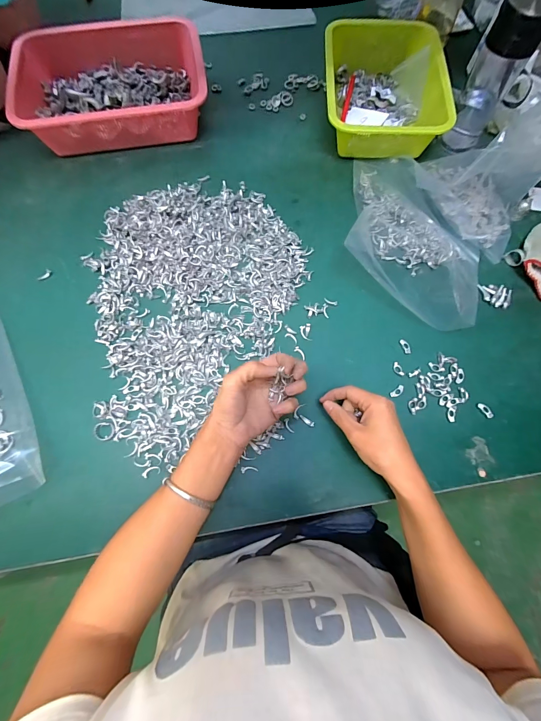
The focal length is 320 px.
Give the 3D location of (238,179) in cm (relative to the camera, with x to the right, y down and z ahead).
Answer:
(-5.3, -30.6, 54.4)

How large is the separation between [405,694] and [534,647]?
3.919 ft

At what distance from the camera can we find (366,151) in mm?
545

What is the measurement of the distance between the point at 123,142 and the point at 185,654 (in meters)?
0.68

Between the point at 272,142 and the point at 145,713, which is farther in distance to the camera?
the point at 272,142

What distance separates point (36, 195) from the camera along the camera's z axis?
51.9 centimetres

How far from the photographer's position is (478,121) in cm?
54.4

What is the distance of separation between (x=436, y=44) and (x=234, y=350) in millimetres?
635

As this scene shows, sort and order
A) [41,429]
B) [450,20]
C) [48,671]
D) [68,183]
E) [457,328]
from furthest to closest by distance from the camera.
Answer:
[450,20] → [68,183] → [457,328] → [41,429] → [48,671]

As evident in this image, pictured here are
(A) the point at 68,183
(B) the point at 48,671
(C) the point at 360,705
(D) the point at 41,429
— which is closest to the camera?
(C) the point at 360,705

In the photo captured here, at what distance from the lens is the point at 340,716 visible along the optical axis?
169 millimetres

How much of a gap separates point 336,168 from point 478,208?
234 mm

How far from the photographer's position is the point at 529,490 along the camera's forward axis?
42.34 inches

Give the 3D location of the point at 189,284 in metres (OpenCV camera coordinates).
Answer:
(-0.117, -0.110, 0.463)

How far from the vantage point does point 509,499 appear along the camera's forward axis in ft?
3.59

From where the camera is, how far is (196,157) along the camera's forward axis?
0.55m

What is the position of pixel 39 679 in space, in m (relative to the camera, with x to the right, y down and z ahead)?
(-0.178, 0.245, 0.246)

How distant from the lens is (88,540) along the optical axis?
15.65 inches

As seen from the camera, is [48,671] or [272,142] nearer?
[48,671]

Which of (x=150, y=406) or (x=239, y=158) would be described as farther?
(x=239, y=158)

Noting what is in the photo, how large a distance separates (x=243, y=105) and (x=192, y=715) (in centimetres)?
79.5

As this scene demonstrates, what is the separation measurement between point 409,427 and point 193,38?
71.1cm

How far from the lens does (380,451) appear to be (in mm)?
327
